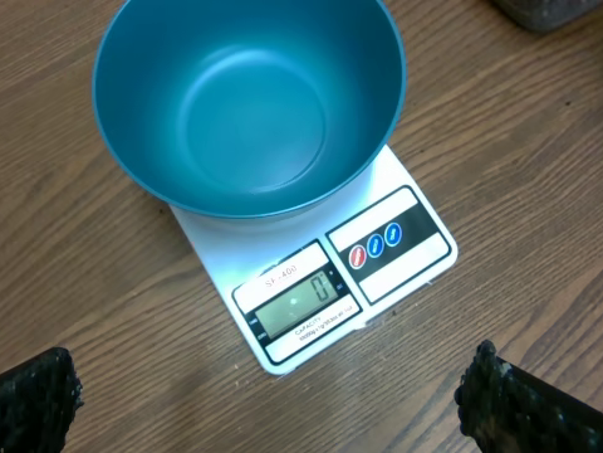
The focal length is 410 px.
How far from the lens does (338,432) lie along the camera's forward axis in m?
0.260

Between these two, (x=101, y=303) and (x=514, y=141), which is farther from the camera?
(x=514, y=141)

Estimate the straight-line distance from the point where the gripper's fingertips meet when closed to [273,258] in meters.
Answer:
0.174

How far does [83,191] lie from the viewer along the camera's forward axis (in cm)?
30.2

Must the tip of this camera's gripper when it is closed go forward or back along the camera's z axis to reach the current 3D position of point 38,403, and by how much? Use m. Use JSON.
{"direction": "back", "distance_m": 0.017}

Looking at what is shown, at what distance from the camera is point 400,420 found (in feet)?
0.863

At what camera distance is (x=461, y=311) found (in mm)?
283

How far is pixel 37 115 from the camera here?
0.320 meters

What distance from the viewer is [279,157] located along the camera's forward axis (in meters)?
0.271

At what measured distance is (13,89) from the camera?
0.326 m

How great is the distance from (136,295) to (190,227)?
0.209ft

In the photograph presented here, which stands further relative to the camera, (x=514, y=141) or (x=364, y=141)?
(x=514, y=141)

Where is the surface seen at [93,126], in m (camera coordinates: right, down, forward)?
(-0.167, -0.080, 0.318)

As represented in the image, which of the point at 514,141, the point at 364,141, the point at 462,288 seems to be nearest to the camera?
the point at 364,141

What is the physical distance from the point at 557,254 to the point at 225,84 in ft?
0.857

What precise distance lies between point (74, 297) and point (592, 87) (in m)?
0.424

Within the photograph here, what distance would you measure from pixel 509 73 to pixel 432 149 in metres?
0.094

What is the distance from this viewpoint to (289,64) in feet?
0.938

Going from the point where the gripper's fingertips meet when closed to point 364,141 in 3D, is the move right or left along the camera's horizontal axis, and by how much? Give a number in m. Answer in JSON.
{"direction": "right", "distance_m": 0.043}

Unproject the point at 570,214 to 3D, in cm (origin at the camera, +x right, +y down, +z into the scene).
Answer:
(19.3, -0.9, 30.4)

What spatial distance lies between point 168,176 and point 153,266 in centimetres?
7.6

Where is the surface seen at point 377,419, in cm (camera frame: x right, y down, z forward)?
(4.8, 12.3, 26.3)

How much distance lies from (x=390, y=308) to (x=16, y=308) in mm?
262

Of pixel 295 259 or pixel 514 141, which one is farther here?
pixel 514 141

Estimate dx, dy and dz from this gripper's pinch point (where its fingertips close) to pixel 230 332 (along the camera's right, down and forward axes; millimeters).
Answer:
(-42, 38, 180)

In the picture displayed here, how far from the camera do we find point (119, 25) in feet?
0.736

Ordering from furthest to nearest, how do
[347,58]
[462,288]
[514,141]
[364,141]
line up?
[514,141], [462,288], [347,58], [364,141]
